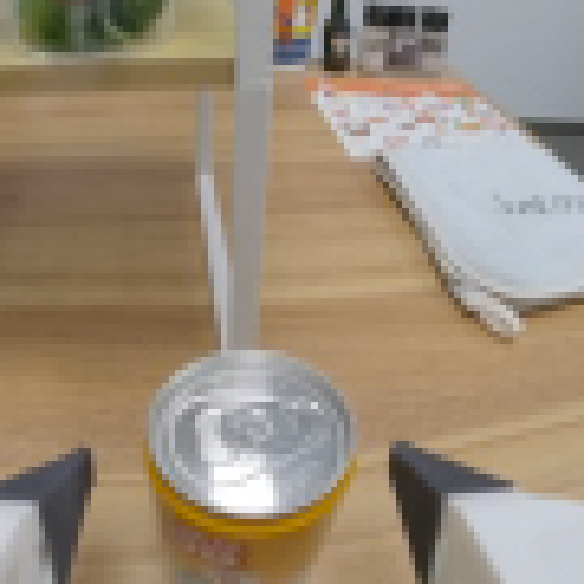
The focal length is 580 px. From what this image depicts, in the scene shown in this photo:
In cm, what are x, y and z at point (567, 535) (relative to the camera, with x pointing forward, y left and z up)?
(8.1, -4.7, -4.3)

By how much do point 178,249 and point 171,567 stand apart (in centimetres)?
21.9

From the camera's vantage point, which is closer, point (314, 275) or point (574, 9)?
point (314, 275)

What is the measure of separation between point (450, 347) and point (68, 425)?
0.20 meters

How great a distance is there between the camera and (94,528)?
0.667 ft

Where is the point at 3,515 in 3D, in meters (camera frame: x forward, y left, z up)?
(0.090, 0.051, -0.044)

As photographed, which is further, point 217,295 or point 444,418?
point 217,295

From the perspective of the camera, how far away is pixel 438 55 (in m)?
0.63

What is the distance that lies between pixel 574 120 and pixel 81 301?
9.106 ft

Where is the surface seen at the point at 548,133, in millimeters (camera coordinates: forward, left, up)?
(2471, -1259, 708)

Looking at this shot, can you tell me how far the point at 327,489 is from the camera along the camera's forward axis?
0.422ft

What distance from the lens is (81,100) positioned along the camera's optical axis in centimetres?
51.7

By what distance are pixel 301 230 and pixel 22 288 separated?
0.18m

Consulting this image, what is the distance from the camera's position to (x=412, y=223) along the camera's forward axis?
1.280 feet

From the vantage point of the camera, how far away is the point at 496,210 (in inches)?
14.78

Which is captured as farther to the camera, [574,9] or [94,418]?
[574,9]

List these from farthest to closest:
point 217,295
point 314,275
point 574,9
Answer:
point 574,9 > point 314,275 > point 217,295

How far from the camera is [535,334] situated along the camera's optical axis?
31.3 centimetres

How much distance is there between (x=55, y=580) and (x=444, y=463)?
0.290 ft

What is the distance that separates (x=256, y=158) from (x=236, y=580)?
0.13 m

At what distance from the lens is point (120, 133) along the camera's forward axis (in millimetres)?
466

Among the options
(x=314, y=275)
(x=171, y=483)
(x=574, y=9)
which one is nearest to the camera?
(x=171, y=483)

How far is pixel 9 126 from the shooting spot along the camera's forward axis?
1.506 feet
